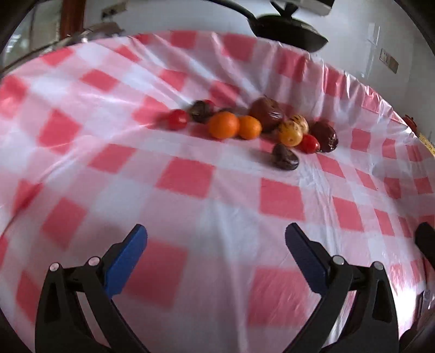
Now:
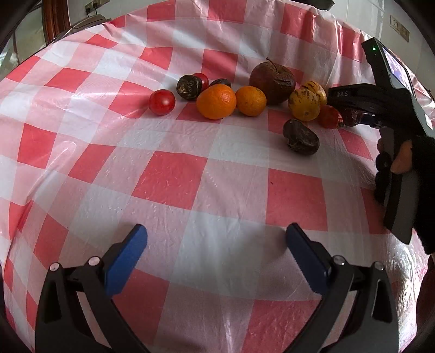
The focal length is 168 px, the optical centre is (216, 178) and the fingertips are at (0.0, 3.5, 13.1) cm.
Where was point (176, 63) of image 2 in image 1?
[189, 88]
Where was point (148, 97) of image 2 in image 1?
[166, 113]
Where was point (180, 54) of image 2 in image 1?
[193, 81]
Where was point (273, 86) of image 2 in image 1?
[267, 117]
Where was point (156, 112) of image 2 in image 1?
[171, 127]
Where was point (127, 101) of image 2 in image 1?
[146, 113]
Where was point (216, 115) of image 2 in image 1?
[222, 136]
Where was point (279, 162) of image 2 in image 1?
[268, 173]
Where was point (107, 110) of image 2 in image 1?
[129, 117]
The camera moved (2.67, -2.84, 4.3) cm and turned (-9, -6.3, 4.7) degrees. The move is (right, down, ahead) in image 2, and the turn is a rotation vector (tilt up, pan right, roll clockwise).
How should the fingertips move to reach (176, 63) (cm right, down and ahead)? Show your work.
Same point in image 1: (189, 88)
Lens distortion: too large to triangulate
Estimated depth ≈ 23.0 cm
Right of the camera ≈ -6.8 cm
Down from the camera ≈ -19.5 cm
Offset = (right, down, depth) - fingertips = (-6.8, -19.5, 23.0) - (0.0, 3.5, 13.1) = (-6.8, -23.0, 9.9) cm
Between the fingers? no
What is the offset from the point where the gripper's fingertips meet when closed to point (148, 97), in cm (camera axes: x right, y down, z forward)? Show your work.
Same point in image 1: (166, 113)
Lens distortion: too large to triangulate
Estimated depth ≈ 21.2 cm
Right of the camera ≈ -10.0 cm
Down from the camera ≈ -12.0 cm
Offset = (right, down, depth) - fingertips = (-10.0, -12.0, 21.2) - (0.0, 3.5, 13.1) = (-10.0, -15.5, 8.1) cm
Between the fingers? no
